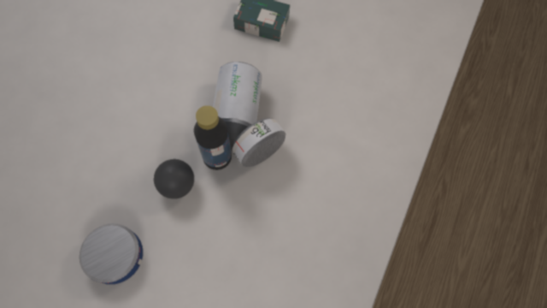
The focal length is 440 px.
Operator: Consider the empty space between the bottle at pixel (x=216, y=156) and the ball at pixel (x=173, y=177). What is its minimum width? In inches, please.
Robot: 1.0
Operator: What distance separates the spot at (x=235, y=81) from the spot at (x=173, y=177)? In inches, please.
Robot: 7.1
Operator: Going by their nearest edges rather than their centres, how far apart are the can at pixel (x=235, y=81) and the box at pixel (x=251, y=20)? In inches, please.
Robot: 4.0
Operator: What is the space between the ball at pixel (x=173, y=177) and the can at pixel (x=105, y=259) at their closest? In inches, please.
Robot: 2.7
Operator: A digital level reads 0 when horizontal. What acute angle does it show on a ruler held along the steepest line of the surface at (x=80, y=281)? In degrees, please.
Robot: 0
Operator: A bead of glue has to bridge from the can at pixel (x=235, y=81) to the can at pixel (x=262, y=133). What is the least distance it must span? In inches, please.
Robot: 0.2
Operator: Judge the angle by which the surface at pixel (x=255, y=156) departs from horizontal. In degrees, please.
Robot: 90
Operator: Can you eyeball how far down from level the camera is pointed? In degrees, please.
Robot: 68
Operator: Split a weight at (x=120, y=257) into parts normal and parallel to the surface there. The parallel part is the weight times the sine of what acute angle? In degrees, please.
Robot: 0
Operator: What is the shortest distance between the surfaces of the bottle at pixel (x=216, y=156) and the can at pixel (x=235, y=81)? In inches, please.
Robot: 0.3
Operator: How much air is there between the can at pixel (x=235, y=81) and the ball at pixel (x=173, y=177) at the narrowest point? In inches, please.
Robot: 2.7
